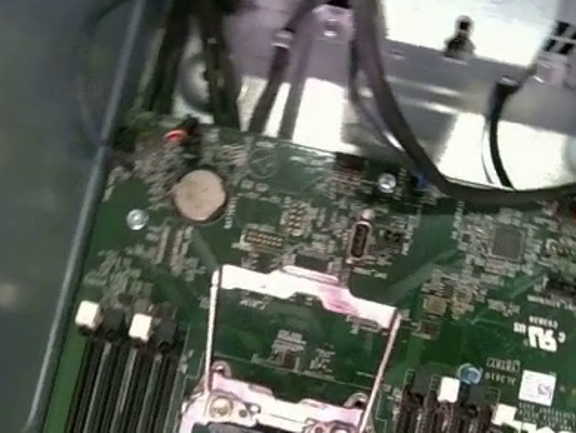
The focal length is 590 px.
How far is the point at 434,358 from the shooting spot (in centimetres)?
22.3

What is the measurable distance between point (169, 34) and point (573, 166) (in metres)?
0.184

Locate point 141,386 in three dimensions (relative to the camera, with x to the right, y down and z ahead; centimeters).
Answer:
(-5.6, 6.5, 22.5)

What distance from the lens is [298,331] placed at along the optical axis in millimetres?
228

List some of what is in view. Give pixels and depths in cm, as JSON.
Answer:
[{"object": "cpu cover", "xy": [308, 286], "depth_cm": 23.2}]

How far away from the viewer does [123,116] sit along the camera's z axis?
0.248 metres

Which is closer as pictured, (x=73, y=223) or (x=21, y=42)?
(x=21, y=42)

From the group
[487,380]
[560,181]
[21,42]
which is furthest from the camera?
[560,181]

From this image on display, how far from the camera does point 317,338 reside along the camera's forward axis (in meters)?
0.227

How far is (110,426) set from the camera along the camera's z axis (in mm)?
225

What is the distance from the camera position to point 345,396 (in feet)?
0.728

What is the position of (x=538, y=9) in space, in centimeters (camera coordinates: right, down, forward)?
(6.7, -5.5, 15.8)

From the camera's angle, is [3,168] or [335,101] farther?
[335,101]

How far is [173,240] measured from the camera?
23.8cm

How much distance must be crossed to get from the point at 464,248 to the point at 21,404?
6.96 inches

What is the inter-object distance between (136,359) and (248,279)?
0.173 feet

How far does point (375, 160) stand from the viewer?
0.239 metres

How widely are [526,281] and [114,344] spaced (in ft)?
0.531
